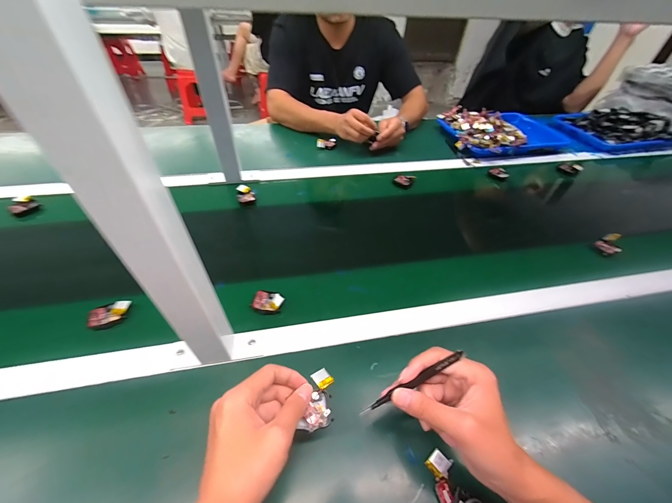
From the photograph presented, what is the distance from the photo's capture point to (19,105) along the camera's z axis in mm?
141

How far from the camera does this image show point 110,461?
554mm

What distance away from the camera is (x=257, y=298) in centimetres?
44.9

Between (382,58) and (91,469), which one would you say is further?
(382,58)

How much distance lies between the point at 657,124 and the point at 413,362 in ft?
4.17

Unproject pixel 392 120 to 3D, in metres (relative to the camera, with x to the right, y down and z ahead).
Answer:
(0.153, -0.360, 0.775)

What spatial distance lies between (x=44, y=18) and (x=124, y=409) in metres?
0.70

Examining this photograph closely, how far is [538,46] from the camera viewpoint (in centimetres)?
100.7

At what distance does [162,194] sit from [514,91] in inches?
54.93

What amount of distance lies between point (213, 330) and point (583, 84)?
1.43 m

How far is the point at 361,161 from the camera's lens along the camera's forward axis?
0.81 m

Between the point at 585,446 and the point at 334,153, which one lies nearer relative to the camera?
the point at 585,446

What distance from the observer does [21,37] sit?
0.413 feet

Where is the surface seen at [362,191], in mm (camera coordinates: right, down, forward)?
(89, -201, 948)

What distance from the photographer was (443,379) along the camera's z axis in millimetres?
296

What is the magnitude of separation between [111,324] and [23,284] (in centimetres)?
94.8

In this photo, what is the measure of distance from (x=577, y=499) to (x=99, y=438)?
74.9 centimetres

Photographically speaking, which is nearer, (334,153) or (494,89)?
(334,153)

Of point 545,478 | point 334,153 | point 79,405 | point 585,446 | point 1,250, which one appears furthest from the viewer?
point 1,250

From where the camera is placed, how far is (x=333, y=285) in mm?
484

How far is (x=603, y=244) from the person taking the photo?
0.57m

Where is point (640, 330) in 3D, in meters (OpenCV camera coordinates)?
(0.514, 0.133, 0.479)

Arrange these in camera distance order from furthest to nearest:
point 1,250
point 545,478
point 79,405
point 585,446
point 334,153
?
point 1,250
point 334,153
point 79,405
point 585,446
point 545,478
